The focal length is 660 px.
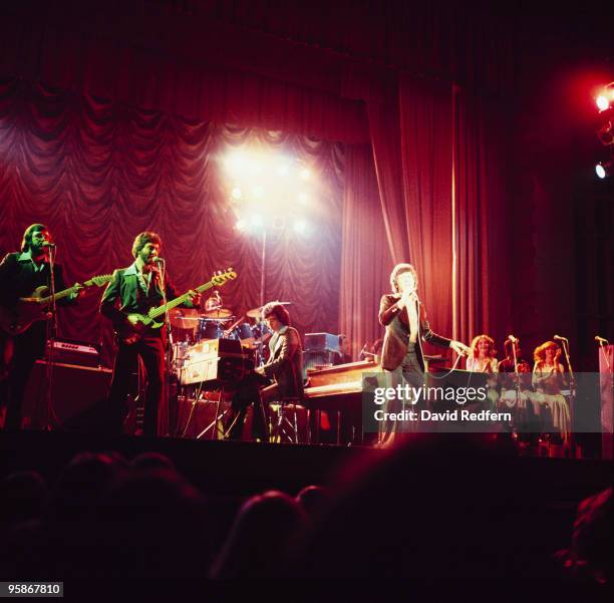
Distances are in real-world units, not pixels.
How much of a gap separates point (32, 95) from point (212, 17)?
14.5 ft

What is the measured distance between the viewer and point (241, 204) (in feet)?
41.4

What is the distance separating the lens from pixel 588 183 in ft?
40.3

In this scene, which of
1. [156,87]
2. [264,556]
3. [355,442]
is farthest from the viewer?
[156,87]

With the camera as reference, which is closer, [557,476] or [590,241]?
[557,476]

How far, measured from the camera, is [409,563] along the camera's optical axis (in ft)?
4.09

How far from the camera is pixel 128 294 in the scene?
219 inches

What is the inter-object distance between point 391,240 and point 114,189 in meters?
4.98

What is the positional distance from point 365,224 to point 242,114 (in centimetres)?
341

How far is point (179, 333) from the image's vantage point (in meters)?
11.5

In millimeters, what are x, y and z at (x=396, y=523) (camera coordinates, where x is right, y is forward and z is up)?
(164, 1212, -405)

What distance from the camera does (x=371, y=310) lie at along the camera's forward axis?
1312cm

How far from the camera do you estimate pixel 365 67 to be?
1070 cm

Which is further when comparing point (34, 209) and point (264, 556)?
point (34, 209)

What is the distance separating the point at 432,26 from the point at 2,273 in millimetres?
7293

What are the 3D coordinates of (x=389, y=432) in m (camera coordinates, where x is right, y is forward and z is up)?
(0.79, 6.30, -1.25)

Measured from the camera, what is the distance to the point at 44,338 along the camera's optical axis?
5.38 m

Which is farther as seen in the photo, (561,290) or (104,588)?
(561,290)

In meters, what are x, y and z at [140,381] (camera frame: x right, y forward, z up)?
(-1.53, 6.13, -0.74)

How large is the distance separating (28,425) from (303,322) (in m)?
6.17

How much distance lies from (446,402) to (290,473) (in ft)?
11.1

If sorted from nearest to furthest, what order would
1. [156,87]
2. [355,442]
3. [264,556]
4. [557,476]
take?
[264,556], [557,476], [355,442], [156,87]

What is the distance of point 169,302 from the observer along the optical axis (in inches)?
225
